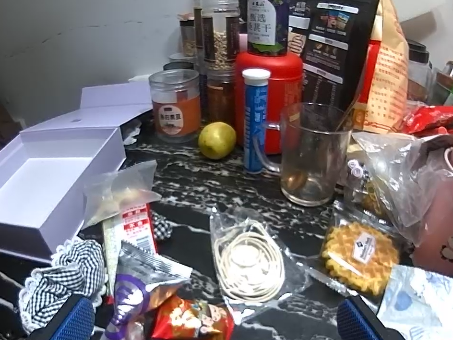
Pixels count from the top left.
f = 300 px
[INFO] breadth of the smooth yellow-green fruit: 6 cm
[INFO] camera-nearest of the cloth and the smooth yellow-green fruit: the cloth
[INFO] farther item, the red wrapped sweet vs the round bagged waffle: the round bagged waffle
